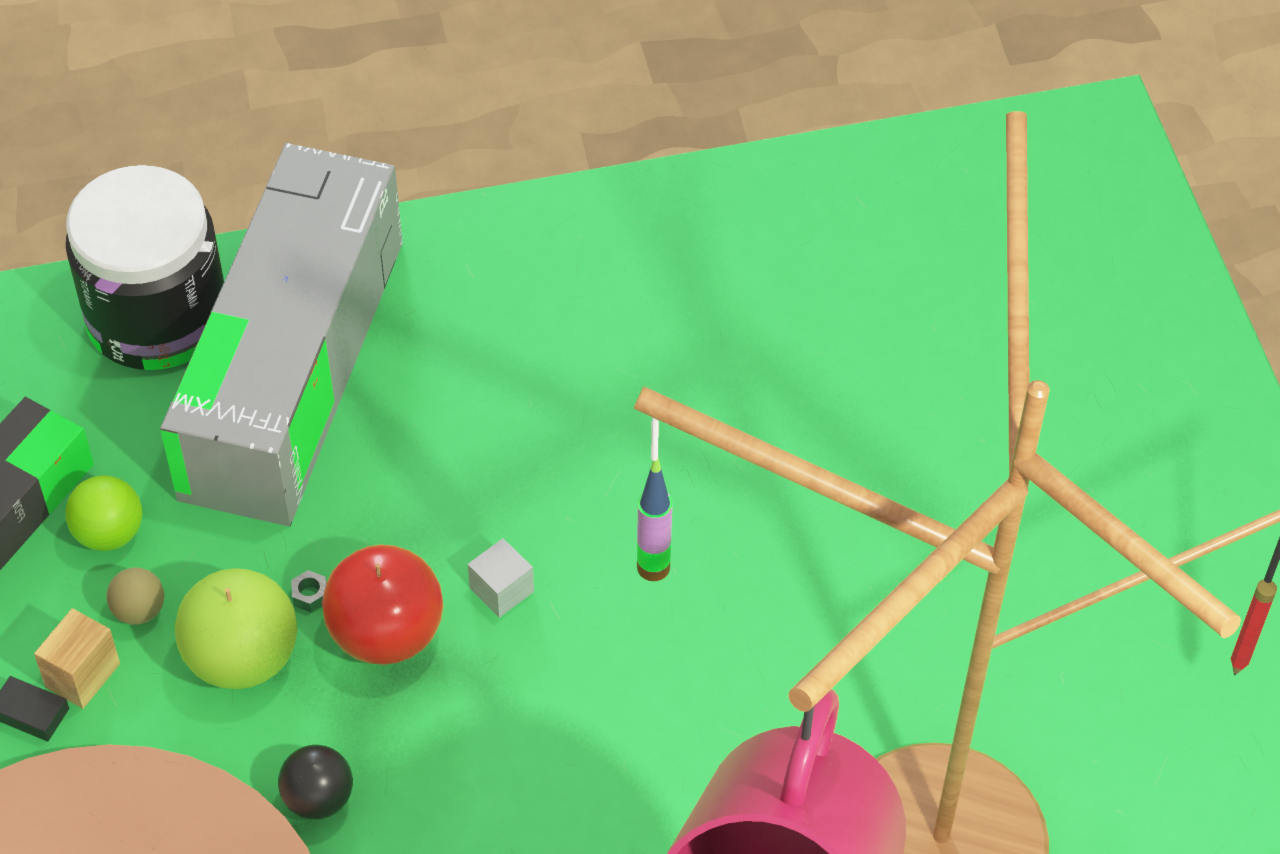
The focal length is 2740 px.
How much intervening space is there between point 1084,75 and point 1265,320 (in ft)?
1.171

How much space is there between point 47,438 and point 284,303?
15.5 centimetres

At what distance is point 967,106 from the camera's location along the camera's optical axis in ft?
5.797

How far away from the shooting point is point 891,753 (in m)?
1.482

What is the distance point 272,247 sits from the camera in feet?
5.249

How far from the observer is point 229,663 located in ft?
4.841

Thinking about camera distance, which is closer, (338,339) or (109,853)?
(109,853)

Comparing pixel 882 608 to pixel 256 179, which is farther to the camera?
pixel 256 179

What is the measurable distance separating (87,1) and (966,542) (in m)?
2.018

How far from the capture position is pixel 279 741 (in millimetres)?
1499

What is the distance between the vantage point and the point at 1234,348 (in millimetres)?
1657

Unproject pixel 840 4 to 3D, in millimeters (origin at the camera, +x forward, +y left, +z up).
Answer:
(2960, -216, 456)

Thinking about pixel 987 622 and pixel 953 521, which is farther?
pixel 953 521

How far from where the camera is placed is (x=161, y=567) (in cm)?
156.2

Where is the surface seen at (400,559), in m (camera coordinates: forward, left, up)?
(1.498, 0.131, -0.072)

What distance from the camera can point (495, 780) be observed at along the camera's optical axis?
1.486 meters

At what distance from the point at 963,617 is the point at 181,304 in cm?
48.6

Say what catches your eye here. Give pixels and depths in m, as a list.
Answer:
- block (501,577): 1.530 m
